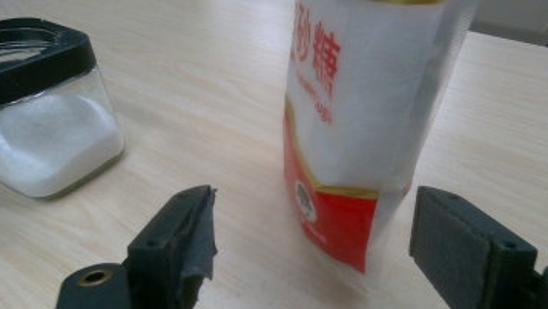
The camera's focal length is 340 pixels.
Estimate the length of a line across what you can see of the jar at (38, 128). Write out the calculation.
True size ≈ 10.7 cm
Edges: (2, 21), (60, 192)
Apparent size = √((60 − 2)² + (192 − 21)²) = 181 px
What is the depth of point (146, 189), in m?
0.227
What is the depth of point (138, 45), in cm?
40.1
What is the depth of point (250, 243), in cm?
19.7
